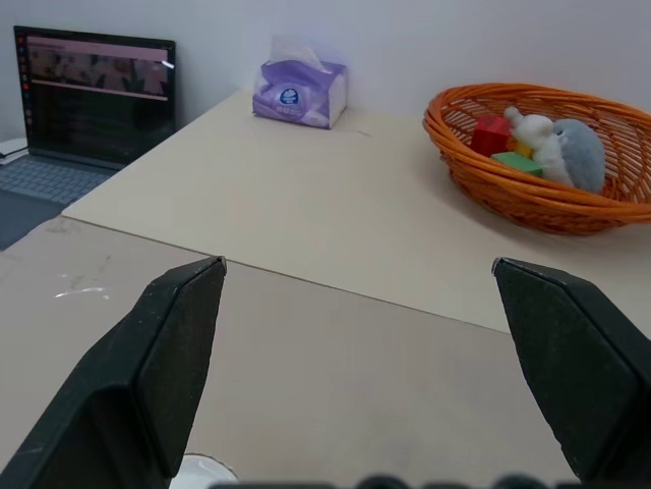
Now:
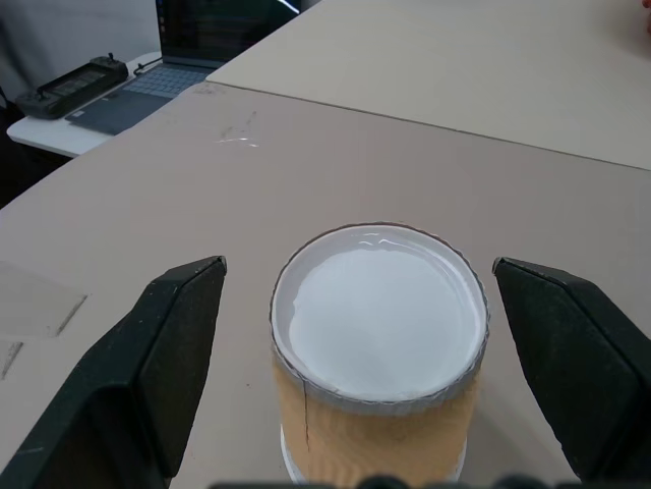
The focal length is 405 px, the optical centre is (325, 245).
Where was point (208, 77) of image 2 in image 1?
[64, 210]
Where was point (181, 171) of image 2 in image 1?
[22, 332]
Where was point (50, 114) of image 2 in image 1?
out of view
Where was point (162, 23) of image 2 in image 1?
[28, 116]
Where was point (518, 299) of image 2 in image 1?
on the gripper
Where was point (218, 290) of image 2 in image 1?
on the gripper
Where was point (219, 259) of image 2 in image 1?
on the gripper
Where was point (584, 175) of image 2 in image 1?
[389, 323]
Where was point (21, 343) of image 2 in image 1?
out of view
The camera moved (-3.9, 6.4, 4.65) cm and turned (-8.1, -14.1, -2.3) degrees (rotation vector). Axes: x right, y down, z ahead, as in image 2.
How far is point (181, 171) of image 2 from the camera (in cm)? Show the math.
Same point in image 1: (22, 332)
Lens distortion: small
With the camera's turn undone = (22, 332) rotated by (8.1, 14.1, 2.3) degrees = (157, 257)
Disparity in y = 257 - 171 = 86 px
Pixels from centre = 257 - 245 = 12 px
Depth = (focal length × move down - pixels from centre × move ahead) / disparity = (405 × 6.4 - 12 × 4.65) / 86 = (2592 - 55.8) / 86 = 2536.2 / 86 = 29.5 cm
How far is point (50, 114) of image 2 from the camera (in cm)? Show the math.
Same point in image 1: out of view, so can't triangulate
Estimated depth ≈ 71.1 cm
